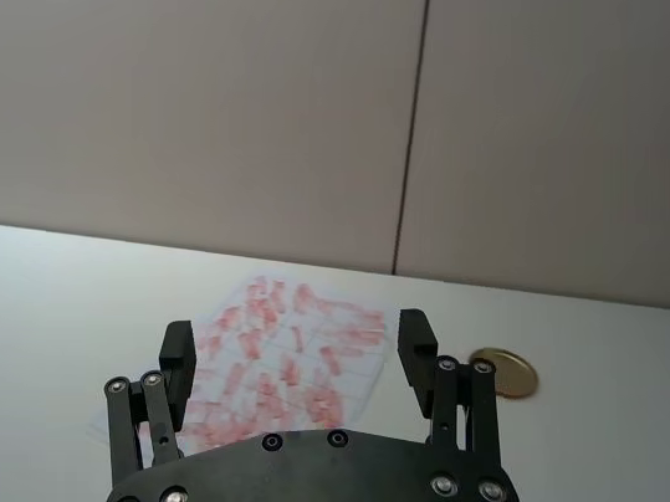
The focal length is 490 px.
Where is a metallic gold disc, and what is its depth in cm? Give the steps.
Position in the image: (515, 378)
Edge pixels: (488, 348), (528, 395)
Apparent span = √((528 - 488)² + (395 - 348)²) = 62 px
Actual span ≈ 5.9 cm
Depth = focal length · actual span / apparent span = 490 · 5.9 / 62 = 46.6 cm
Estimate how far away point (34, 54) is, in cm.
63.0
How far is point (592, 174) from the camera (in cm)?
53.5
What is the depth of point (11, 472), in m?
0.371
